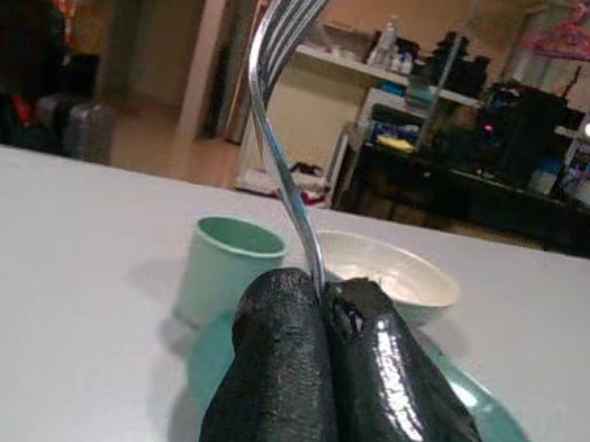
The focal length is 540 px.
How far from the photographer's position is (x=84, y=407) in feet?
0.984

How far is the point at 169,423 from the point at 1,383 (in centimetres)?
10.0

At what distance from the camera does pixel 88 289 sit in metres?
0.416

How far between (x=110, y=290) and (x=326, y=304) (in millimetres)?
372

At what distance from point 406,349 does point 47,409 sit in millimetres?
283

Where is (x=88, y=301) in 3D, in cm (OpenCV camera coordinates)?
(-15.8, 6.2, 40.1)

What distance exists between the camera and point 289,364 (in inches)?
2.64

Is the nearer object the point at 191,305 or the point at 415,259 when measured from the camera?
the point at 191,305

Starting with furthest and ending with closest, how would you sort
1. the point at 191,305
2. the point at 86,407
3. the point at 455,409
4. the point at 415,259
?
1. the point at 415,259
2. the point at 191,305
3. the point at 86,407
4. the point at 455,409

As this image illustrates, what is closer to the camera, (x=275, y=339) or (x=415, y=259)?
(x=275, y=339)

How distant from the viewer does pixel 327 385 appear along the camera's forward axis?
66 mm

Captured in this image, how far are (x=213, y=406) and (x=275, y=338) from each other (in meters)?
0.012

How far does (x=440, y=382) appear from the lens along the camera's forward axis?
68 millimetres

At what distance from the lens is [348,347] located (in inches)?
2.85

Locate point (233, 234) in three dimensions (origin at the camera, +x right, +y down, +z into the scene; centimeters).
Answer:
(-5.1, 1.2, 44.4)

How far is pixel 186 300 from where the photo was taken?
0.423 meters

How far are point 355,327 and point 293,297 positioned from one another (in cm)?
1.3

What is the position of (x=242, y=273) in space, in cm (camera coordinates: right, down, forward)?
(-3.8, 3.9, 38.2)

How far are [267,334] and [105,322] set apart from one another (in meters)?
0.342

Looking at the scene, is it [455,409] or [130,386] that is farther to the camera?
[130,386]

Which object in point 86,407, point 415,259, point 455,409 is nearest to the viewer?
point 455,409

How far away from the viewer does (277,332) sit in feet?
0.241

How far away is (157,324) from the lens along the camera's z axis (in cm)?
40.2
